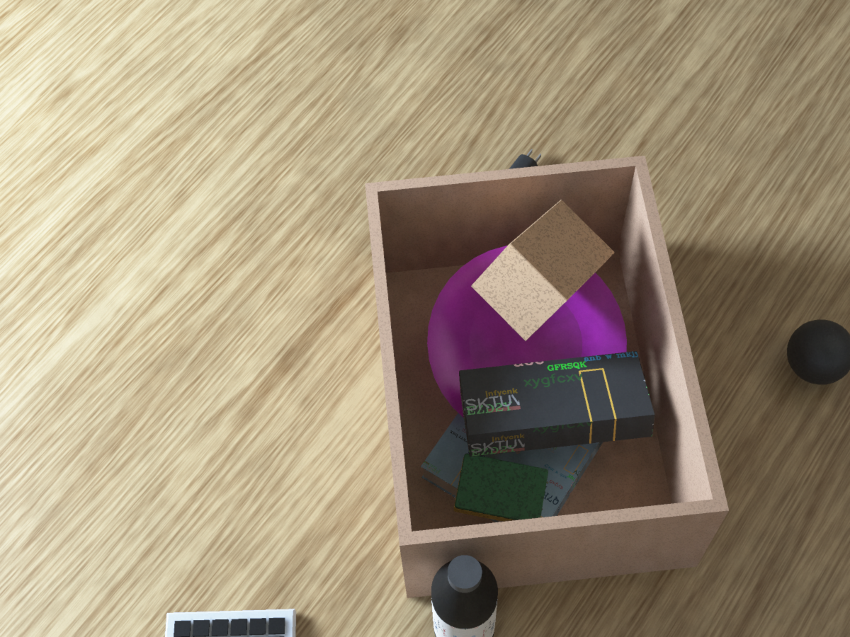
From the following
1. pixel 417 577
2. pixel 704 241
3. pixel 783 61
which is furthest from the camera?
pixel 783 61

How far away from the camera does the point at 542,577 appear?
1208mm

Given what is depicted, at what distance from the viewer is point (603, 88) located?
1.537 metres

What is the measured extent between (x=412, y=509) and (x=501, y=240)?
1.073 ft

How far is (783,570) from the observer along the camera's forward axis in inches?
48.36

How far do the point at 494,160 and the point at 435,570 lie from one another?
558 mm

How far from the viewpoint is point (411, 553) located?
1.099m

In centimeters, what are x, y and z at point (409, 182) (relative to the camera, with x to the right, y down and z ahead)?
(-1.6, -14.5, 126.8)

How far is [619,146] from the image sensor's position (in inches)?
58.75

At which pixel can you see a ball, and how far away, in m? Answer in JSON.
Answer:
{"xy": [819, 352], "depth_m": 1.274}

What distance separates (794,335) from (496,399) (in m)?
0.349

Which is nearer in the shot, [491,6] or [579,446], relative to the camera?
[579,446]

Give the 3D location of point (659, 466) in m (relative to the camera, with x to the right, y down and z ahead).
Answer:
(0.252, 0.159, 1.283)

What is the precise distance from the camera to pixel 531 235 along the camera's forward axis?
1.194 m

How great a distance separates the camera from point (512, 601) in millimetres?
1220

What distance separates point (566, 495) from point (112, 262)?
0.608 meters

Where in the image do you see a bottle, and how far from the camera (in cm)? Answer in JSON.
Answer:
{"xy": [464, 599], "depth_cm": 105.9}

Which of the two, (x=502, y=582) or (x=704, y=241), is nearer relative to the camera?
(x=502, y=582)

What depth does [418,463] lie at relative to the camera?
4.240ft
